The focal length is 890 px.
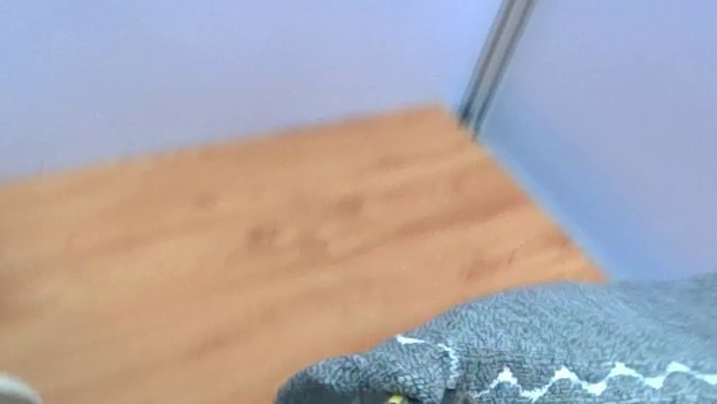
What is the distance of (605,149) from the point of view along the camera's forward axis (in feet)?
3.562

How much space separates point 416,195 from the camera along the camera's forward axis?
106.0 cm

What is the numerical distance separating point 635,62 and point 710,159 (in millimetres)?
147

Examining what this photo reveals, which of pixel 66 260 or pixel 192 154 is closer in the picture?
pixel 66 260

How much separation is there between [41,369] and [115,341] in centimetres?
6.7

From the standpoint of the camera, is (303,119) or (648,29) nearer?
(648,29)

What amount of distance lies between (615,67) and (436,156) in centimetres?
24.4

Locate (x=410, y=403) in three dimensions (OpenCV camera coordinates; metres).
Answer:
(0.008, 0.031, 0.133)

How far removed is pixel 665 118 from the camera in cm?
100.3

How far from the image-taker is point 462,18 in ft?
3.743

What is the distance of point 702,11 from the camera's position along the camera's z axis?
936 mm

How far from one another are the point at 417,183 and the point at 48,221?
1.383 feet

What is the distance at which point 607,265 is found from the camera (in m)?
1.114

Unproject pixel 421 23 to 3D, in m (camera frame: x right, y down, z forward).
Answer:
(0.080, -0.214, 1.104)

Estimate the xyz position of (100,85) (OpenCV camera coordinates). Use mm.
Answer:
(-246, -110, 897)

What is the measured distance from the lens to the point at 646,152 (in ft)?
3.394

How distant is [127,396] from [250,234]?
241 millimetres

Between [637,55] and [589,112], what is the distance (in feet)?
0.339

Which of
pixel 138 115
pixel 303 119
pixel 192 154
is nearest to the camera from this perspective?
pixel 138 115

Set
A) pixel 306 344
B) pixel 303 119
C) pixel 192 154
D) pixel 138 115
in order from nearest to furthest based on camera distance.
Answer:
pixel 306 344
pixel 138 115
pixel 192 154
pixel 303 119

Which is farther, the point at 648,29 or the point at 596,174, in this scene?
the point at 596,174

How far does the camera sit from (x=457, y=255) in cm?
99.8

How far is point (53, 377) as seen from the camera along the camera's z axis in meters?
0.751
